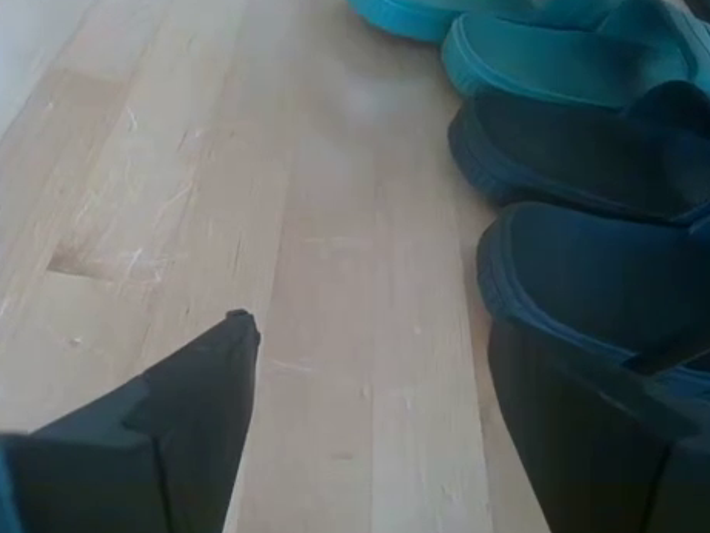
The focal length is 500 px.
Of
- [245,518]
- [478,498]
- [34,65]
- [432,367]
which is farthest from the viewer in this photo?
[34,65]

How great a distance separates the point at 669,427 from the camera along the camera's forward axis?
63 millimetres

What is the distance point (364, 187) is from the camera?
0.904 feet

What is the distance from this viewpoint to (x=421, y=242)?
10.35 inches

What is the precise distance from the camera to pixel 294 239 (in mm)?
244

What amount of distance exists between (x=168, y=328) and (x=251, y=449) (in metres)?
0.060

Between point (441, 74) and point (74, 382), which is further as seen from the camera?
point (441, 74)

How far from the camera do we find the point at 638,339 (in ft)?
0.750

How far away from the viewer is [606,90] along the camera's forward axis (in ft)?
1.129

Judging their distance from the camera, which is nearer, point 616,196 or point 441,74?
point 616,196

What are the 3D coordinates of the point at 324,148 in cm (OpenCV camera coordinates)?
(-1.8, -6.8, 28.5)

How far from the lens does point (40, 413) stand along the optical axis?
171mm

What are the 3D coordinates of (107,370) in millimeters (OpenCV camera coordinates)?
(-96, 40, 186)

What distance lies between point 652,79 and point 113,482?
40.0 cm

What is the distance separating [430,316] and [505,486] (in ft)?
0.254

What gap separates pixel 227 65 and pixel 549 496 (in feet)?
0.976

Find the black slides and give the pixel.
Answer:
(632, 221)

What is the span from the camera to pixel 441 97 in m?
0.342
